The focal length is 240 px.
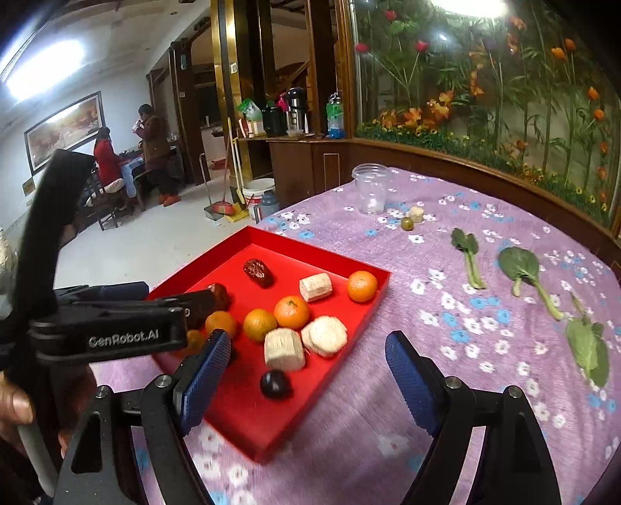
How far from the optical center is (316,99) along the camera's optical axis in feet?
4.373

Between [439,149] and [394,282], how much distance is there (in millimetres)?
1193

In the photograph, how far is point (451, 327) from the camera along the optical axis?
0.229 metres

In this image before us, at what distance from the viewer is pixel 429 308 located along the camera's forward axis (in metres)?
0.256

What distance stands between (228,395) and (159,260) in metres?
1.994

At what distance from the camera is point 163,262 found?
5.731 ft

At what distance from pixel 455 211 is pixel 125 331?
22.77 inches

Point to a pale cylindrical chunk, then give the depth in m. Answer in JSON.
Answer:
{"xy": [324, 336], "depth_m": 0.199}

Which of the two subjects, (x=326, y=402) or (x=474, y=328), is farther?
(x=474, y=328)

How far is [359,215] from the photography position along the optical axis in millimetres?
448

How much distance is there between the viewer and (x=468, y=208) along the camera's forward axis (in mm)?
462

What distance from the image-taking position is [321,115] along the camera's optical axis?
137.4 centimetres

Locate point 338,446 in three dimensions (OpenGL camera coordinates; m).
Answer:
(0.025, -0.141, -0.150)

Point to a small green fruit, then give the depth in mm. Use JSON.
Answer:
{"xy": [406, 224], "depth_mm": 387}

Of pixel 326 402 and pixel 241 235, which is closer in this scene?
pixel 326 402

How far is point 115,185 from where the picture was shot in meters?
2.310

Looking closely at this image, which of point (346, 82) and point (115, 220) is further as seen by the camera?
point (115, 220)

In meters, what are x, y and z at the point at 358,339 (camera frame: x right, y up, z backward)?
(0.052, -0.073, -0.232)

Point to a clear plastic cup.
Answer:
(371, 188)

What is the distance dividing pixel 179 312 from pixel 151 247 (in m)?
2.392
